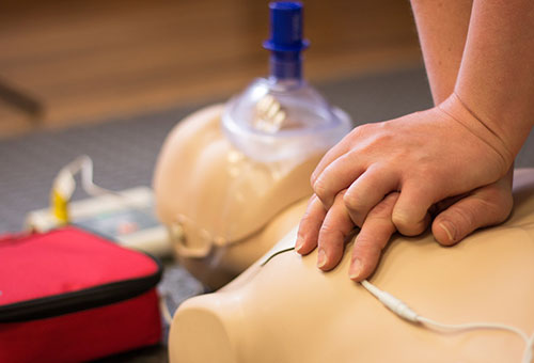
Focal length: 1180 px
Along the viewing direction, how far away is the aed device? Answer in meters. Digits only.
1.58

